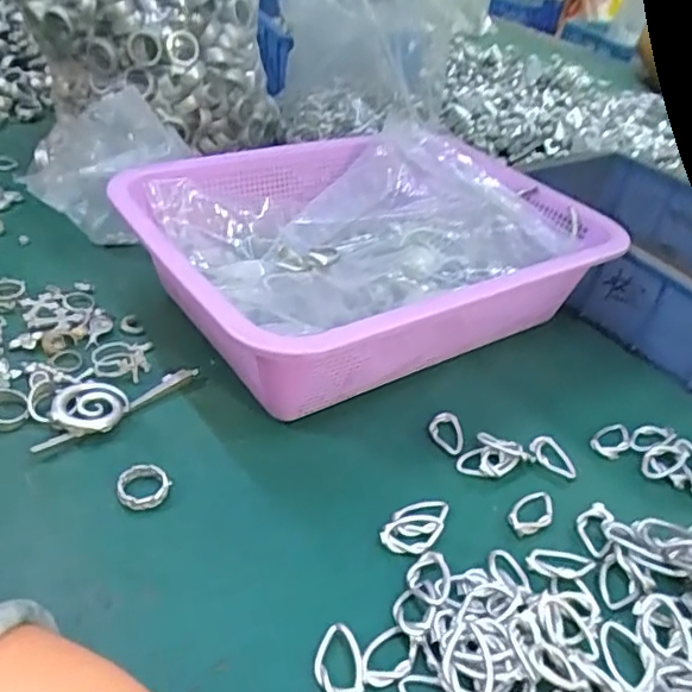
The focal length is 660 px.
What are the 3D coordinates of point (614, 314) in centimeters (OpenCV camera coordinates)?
(19.6, -2.3, 48.5)

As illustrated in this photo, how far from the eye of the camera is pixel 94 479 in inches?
13.04

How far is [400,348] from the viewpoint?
37.2 cm

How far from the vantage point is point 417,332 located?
14.25 inches

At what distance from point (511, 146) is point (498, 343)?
0.349m

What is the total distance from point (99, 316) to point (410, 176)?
242mm

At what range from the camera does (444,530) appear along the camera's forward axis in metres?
0.330

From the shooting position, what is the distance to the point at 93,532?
0.310 m

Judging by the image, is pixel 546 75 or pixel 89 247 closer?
pixel 89 247

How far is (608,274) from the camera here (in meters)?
0.479

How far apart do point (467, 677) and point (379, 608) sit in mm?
48

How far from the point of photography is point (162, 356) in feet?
1.376

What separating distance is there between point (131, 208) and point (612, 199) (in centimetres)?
44.3

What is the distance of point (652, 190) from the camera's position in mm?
598

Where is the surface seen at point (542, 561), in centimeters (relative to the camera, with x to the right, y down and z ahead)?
(9.5, 10.5, 32.1)

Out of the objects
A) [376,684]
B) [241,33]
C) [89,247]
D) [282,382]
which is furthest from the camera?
[241,33]

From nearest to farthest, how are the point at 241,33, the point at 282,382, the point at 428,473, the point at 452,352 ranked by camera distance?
the point at 282,382 < the point at 428,473 < the point at 452,352 < the point at 241,33

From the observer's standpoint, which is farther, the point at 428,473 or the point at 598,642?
the point at 428,473

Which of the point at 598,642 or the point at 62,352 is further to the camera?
the point at 62,352

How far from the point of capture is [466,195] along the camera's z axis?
0.458 m

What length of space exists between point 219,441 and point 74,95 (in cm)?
36.7

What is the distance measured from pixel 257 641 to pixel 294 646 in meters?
0.015

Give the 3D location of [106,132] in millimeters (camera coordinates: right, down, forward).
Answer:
(-186, -166, 515)
